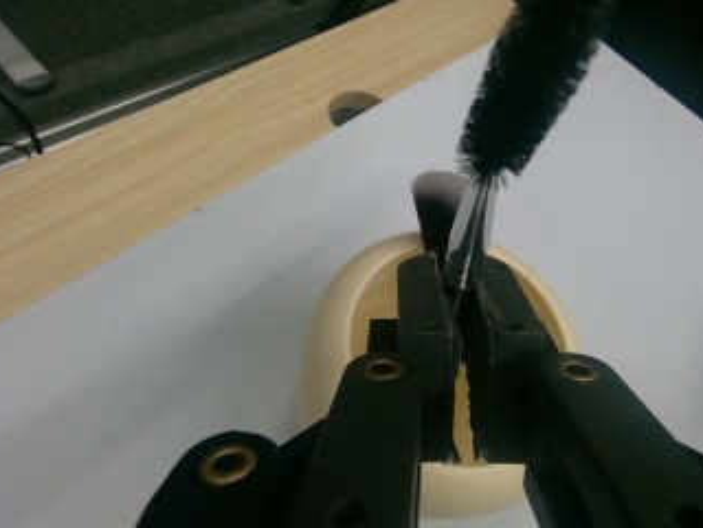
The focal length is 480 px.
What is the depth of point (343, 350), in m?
0.15
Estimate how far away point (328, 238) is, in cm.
27.9
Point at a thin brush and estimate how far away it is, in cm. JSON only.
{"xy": [550, 38], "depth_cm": 7.1}
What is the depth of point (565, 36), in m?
0.07
